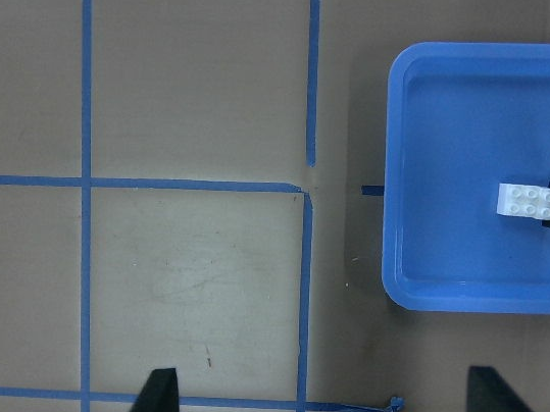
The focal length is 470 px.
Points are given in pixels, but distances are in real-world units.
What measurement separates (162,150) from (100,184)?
0.256ft

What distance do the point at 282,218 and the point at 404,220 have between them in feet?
0.43

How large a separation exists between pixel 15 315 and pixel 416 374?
1.470ft

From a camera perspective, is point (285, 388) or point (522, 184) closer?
point (522, 184)

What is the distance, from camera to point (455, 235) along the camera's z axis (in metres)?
0.50

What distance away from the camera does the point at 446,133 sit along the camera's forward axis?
19.26 inches

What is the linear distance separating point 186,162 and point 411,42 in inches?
10.57

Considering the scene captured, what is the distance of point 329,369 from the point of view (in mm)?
518

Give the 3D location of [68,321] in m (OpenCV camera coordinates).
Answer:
(-0.229, 0.129, 0.533)

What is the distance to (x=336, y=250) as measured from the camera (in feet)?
1.67

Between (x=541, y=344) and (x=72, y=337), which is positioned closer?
(x=541, y=344)

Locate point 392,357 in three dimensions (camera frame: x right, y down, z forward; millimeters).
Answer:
(127, 165, 512)

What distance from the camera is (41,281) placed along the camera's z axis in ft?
1.74

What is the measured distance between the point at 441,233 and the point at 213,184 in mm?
248

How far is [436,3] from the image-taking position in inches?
18.96

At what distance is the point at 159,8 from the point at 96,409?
1.462ft

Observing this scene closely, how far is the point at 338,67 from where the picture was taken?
493mm

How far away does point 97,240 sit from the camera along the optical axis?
52.4 centimetres

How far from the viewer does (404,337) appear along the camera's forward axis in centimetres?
50.9

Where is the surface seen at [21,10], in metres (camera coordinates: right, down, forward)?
(-0.271, -0.209, 0.511)
